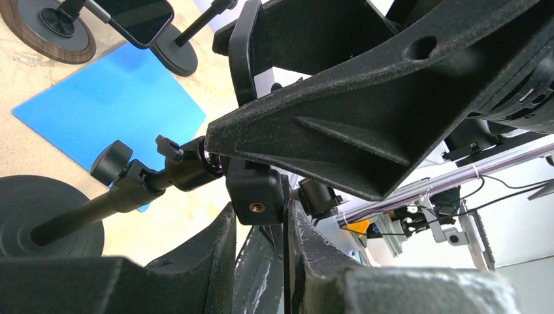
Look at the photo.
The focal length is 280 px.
Would a leftward sideways sweep of the gripper, in the camera's view, be the direction that could clip the phone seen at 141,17?
(1) yes
(2) no
(1)
Turned upside down, would this picture show the phone on the gripper's right?
(1) yes
(2) no
(1)
If the stand seen at 45,23 were shoved to the right across the picture, would it head toward the edge or the middle?
(1) the edge
(2) the middle
(2)
